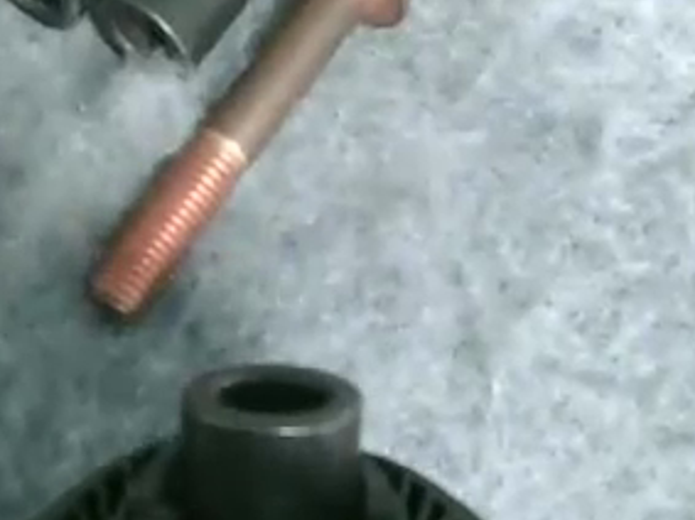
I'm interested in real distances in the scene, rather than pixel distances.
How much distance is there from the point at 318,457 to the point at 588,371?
86 millimetres

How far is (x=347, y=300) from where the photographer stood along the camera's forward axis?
172mm

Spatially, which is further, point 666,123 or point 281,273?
point 666,123

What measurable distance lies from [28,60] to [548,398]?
97 mm

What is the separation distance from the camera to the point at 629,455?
17.7 centimetres

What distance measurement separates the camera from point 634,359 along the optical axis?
183mm

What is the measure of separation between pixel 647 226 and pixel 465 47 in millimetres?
44

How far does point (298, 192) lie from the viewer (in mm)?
175

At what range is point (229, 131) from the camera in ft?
0.544

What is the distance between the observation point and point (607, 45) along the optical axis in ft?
0.660

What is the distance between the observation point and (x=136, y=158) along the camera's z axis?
0.169m

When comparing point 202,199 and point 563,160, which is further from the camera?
point 563,160

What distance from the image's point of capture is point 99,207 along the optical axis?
16.5 cm

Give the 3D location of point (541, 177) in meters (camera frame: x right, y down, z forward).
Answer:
(0.033, -0.014, 0.188)

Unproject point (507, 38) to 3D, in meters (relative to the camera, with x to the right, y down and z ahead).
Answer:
(0.028, -0.039, 0.195)

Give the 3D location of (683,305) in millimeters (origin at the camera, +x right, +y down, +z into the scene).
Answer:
(57, 8, 189)

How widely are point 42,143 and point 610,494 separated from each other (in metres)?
0.103

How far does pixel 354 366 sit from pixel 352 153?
0.116ft

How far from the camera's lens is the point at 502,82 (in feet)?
0.631

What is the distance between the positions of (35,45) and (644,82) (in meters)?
0.106

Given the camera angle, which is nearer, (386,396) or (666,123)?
(386,396)
